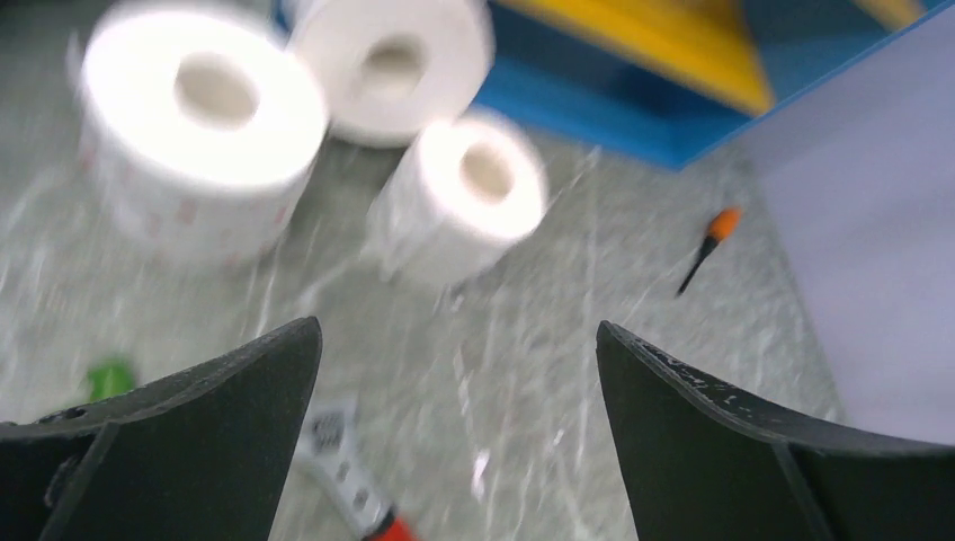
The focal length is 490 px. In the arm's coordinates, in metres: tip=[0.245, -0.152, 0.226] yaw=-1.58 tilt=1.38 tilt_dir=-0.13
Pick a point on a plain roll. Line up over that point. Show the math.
Plain roll: pixel (458, 205)
Where the gripper would land: (296, 425)
Gap right in the picture ≈ 0.055 m
Gap up in the picture ≈ 0.127 m
Picture right, in the arm's axes = (cos(yaw), sin(yaw)) = (cos(-1.58), sin(-1.58)) = (-0.009, -1.000)
Picture up, in the arm's axes = (-sin(yaw), cos(yaw)) = (1.000, -0.009)
Move = gap right × picture right + gap up × picture up = 0.055 × (-0.009, -1.000) + 0.127 × (1.000, -0.009) = (0.127, -0.056) m
Goal = tip + move = (0.245, -0.152) + (0.127, -0.056) = (0.372, -0.208) m
Length of the move = √(0.127² + (-0.056)²) = 0.139 m
Lined up before the move (within 0.02 m)? 0.139 ≥ 0.02, so no
